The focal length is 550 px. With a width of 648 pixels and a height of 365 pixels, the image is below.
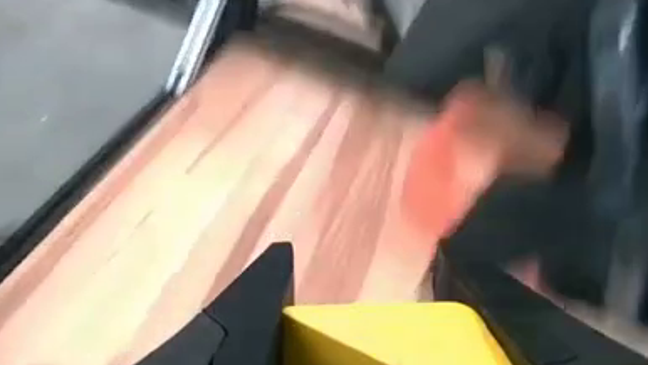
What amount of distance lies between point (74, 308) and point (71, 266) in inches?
1.38

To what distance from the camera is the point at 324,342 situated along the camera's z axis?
73 mm

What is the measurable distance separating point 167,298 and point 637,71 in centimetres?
32.9

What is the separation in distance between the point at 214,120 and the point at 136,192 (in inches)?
4.64

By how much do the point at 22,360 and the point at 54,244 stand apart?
0.295 ft

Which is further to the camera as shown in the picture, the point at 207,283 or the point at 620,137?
the point at 207,283

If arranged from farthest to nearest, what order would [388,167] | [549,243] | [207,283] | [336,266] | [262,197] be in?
[388,167], [262,197], [336,266], [207,283], [549,243]

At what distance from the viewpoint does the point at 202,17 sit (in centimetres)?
55.1

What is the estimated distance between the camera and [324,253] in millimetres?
447

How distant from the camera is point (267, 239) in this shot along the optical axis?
1.452 feet

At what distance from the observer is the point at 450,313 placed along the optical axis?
0.259ft

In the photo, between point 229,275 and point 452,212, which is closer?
point 229,275

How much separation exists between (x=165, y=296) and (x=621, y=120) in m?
0.322

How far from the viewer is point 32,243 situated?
1.271ft

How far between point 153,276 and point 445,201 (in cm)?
23.6

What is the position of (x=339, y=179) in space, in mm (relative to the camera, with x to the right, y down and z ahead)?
(14, -3, 511)

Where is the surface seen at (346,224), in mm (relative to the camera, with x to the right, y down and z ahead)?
(19, 36, 474)

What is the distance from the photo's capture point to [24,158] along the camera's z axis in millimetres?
1538

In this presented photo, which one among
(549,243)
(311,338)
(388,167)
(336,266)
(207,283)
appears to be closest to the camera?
(311,338)

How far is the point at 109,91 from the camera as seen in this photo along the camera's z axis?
1.812 metres

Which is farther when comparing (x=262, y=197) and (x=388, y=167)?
(x=388, y=167)

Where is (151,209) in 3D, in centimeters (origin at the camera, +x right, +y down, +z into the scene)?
(-14.0, 2.2, 43.5)

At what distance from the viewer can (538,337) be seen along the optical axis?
0.223ft
